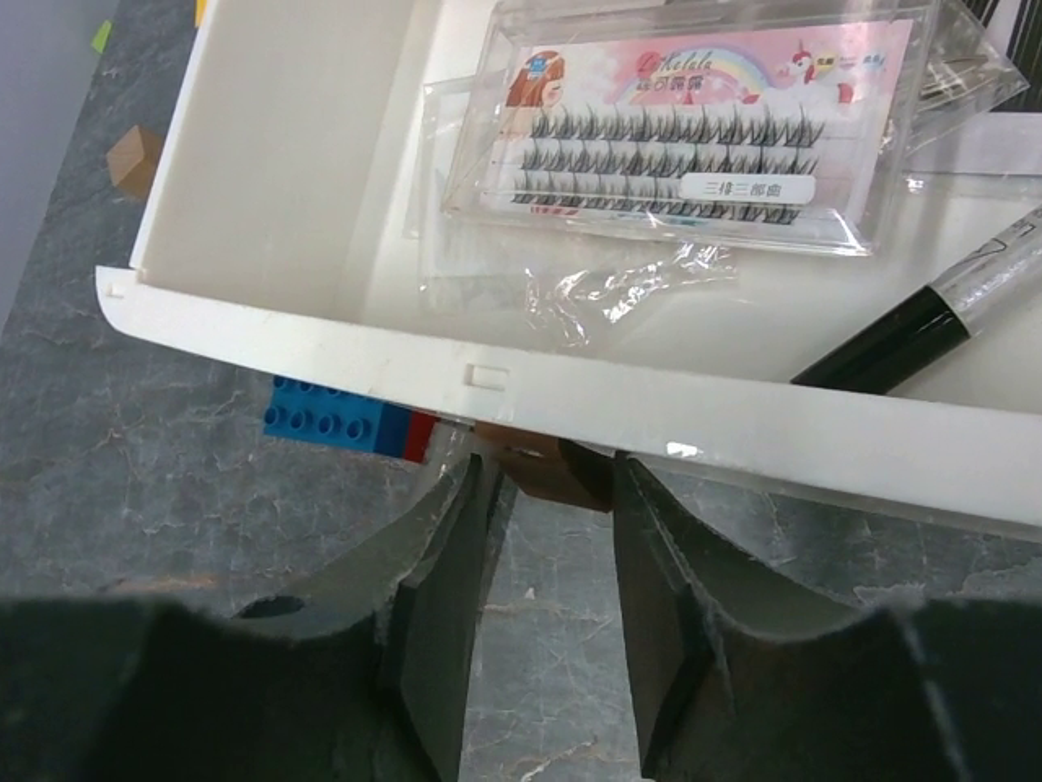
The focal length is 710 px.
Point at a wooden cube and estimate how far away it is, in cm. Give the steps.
Pixel: (134, 155)
Endpoints: (122, 191), (143, 127)
Apparent size = √((143 − 122)² + (191 − 127)²) = 67 px
Physical size ≈ 4.0 cm
Depth = focal length × physical size ÷ apparent size = 710 × 4.0 ÷ 67 = 42.4 cm
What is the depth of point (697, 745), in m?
0.061
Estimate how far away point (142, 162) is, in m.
0.415
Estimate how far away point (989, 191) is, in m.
0.154
